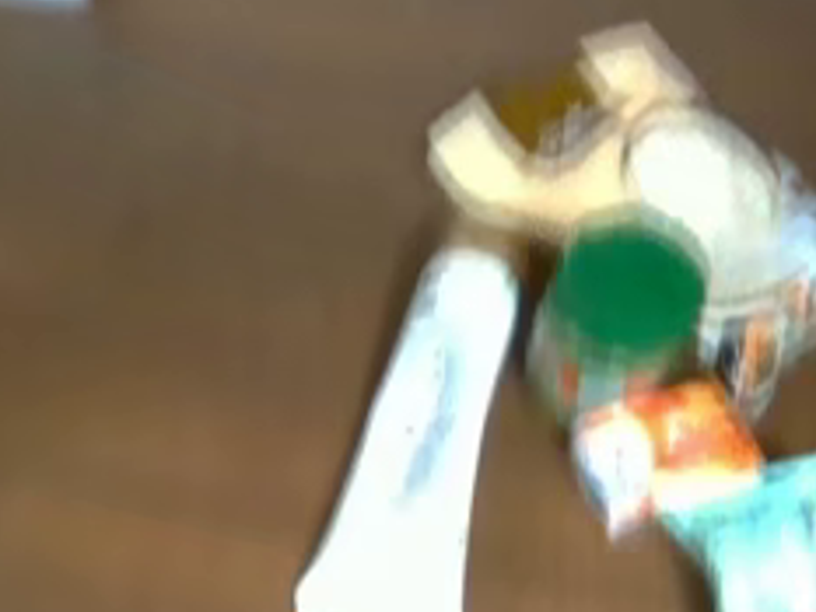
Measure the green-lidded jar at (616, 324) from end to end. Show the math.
Real span ≈ 9.1 cm
Opposite edges: (585, 412), (653, 225)
Span in pixels = √((653 − 585)² + (412 − 225)²) = 199 px
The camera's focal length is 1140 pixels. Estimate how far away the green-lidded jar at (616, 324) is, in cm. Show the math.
Depth = focal length × real span / span in pixels = 1140 × 9.1 / 199 = 52.1 cm
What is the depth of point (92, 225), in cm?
62.6
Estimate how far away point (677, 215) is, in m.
0.61
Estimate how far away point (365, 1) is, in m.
0.72
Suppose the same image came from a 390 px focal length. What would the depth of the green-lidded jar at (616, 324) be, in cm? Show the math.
Depth = focal length × real span / span in pixels = 390 × 9.1 / 199 = 17.8 cm
